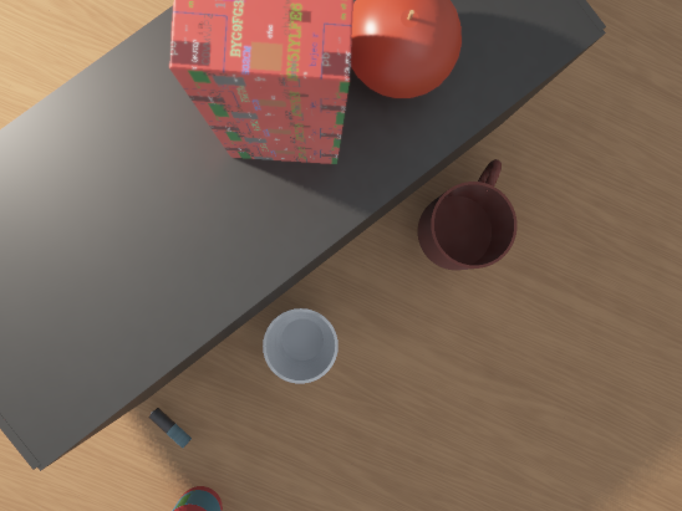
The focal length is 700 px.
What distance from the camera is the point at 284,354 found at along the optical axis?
2.507 feet

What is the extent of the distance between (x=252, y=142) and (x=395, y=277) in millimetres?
384

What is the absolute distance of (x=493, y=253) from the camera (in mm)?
743

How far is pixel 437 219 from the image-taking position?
2.584 ft

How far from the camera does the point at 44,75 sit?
0.79m

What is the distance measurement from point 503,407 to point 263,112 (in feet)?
1.78

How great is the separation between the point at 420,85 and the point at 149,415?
49.0 cm

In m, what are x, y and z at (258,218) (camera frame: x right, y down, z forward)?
(-0.057, -0.026, 0.491)

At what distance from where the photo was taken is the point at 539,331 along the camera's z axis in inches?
31.11

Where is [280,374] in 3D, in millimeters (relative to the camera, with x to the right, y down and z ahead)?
(-59, 118, 697)

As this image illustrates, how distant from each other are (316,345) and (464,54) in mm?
386

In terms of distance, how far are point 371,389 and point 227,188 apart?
0.37 m

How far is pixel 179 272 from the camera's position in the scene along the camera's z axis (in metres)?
0.49

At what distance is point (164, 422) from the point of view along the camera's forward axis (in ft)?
2.49

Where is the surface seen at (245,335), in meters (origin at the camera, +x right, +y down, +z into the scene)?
(-0.104, 0.088, 0.780)

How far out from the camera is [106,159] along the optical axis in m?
0.49

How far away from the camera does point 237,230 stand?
490mm
